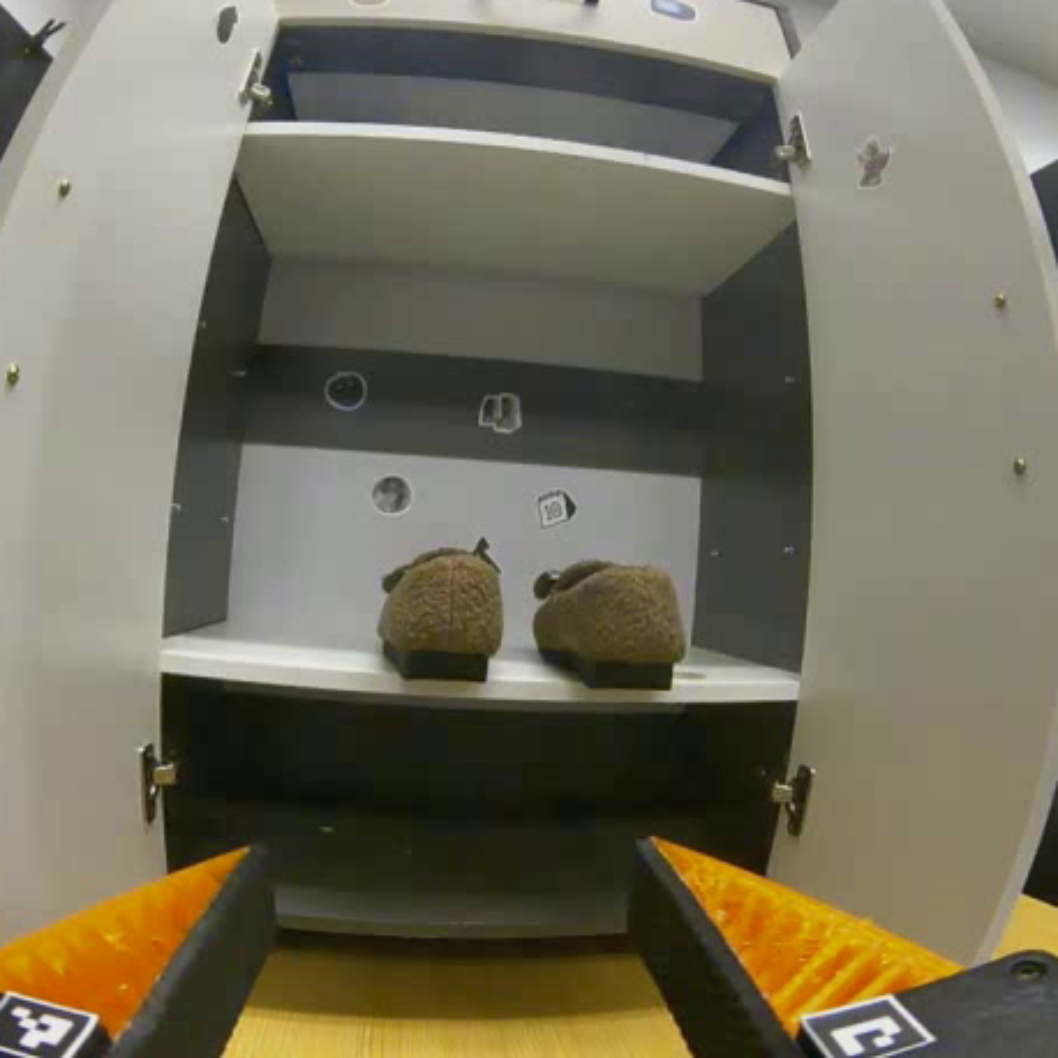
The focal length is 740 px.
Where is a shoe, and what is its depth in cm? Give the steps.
Pixel: (449, 587)
Endpoints: (382, 609), (502, 609)
Size in pixels = 502 - 382 = 120 px
Real size ≈ 7.3 cm
Depth = focal length * real size / size in pixels = 740 * 7.3 / 120 = 45.0 cm
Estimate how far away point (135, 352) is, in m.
0.36
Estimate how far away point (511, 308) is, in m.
0.77
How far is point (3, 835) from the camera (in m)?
0.22
